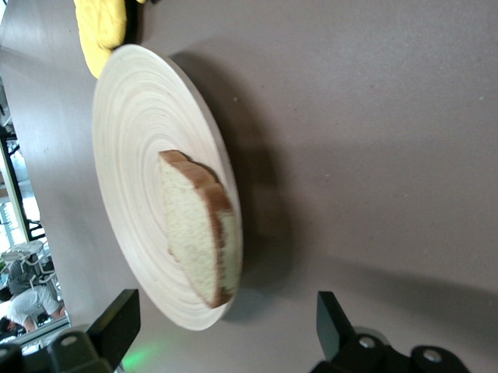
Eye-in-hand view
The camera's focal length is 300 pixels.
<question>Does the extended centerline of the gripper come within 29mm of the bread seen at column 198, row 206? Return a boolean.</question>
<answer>false</answer>
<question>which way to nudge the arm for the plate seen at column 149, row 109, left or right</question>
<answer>Should be left.</answer>
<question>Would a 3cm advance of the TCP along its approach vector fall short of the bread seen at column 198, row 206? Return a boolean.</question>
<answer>true</answer>
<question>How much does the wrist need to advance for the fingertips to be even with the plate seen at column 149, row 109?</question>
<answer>15.3cm or so.</answer>
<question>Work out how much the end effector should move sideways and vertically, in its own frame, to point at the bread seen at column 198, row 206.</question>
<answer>It's 2.6cm to the left and 4.1cm up in the gripper's frame.</answer>
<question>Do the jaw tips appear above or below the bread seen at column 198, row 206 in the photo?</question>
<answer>The jaw tips appear below the bread seen at column 198, row 206 in the photo.</answer>
